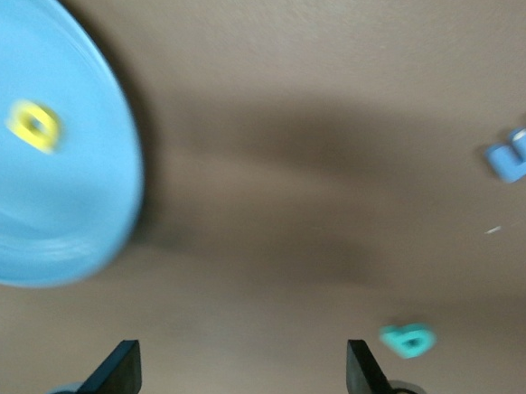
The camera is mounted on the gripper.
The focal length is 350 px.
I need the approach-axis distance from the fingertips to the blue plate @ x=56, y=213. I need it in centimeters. Around 7.7 centimeters forward.
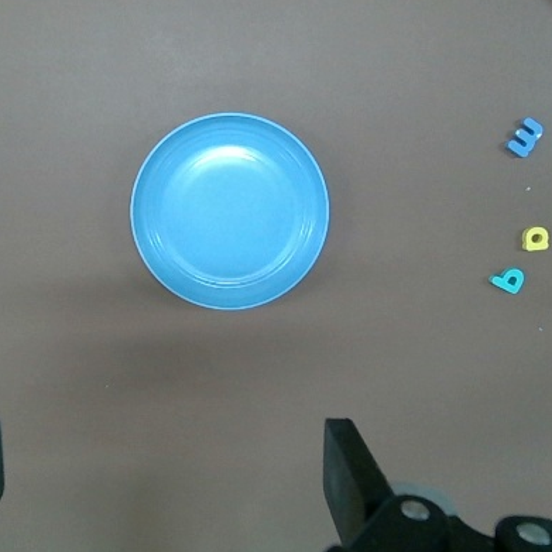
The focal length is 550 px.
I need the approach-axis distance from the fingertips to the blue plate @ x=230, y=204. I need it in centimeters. Around 40.4 centimeters forward.
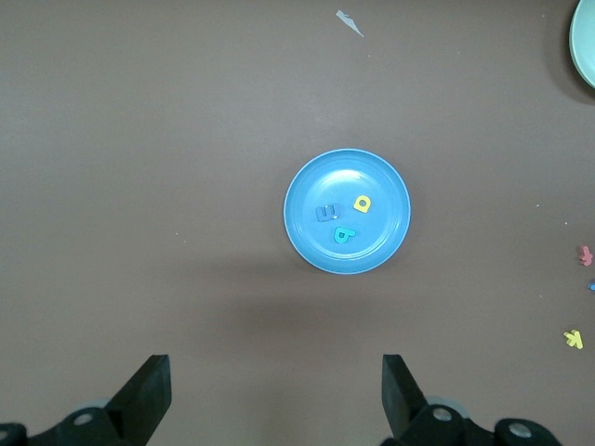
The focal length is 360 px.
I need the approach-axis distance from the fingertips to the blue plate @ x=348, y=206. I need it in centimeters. Around 42.4 centimeters forward.
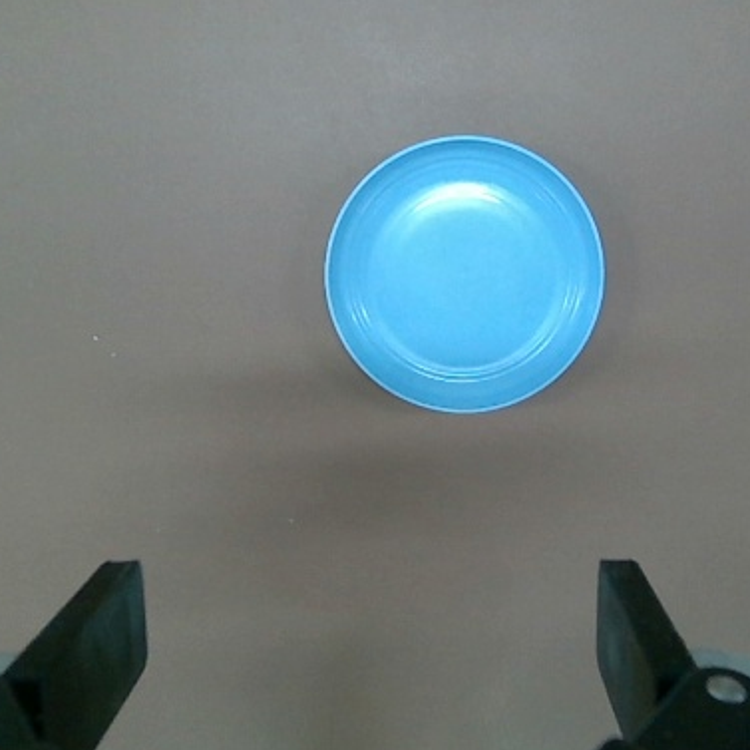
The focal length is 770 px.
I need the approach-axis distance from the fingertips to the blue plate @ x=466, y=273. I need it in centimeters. Around 40.6 centimeters forward.
